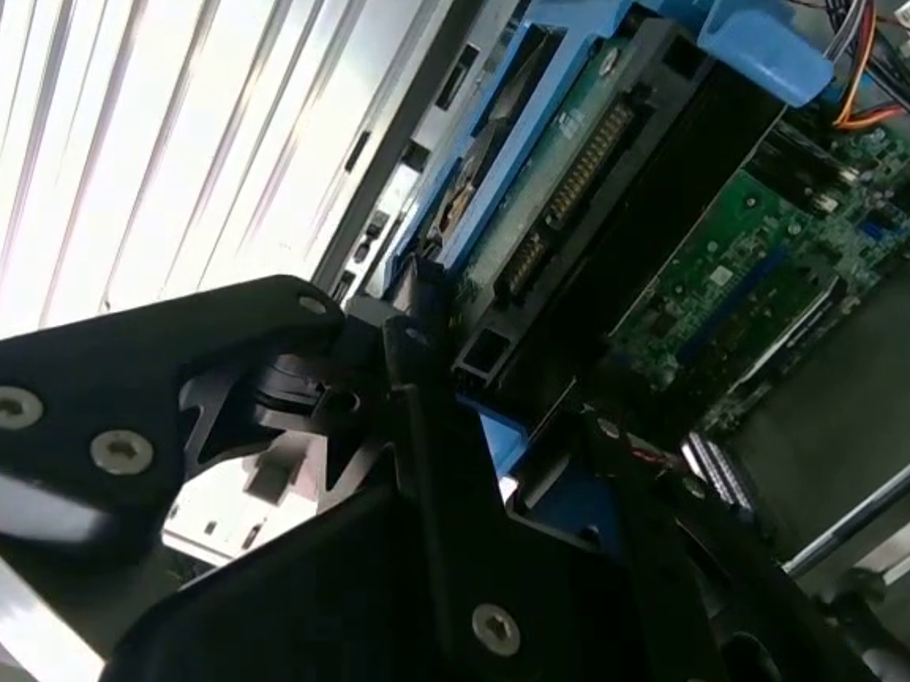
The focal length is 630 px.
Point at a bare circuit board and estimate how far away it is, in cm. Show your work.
Pixel: (823, 213)
Endpoints: (678, 401), (895, 136)
Span in pixels = √((895 − 678)² + (401 − 136)²) = 343 px
Real span ≈ 22.0 cm
Distance = focal length × real span ÷ span in pixels = 630 × 22.0 ÷ 343 = 40.4 cm
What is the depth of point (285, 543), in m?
0.071
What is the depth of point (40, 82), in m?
0.421
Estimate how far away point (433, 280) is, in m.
0.144
